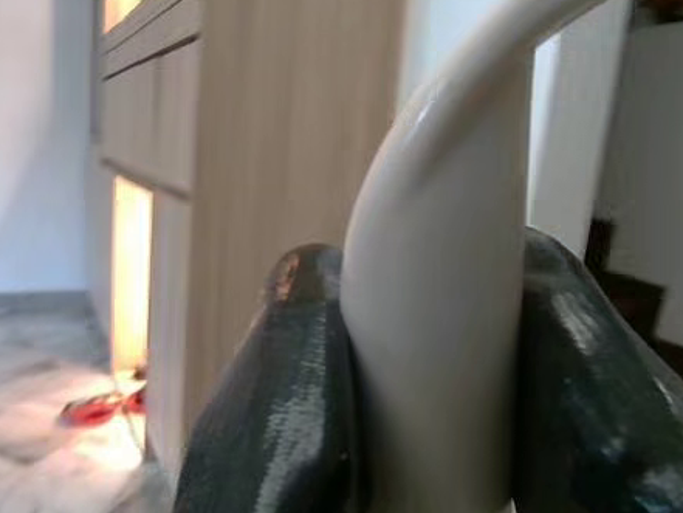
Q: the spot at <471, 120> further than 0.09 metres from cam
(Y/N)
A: N
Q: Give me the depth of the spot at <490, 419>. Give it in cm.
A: Roughly 7.0 centimetres.
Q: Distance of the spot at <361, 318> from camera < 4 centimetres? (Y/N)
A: N
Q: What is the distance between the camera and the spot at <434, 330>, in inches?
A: The camera is 2.6 inches from the spot at <434, 330>.
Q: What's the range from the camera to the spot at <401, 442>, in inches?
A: Around 2.8 inches.
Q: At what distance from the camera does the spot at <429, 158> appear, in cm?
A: About 6.3 centimetres.
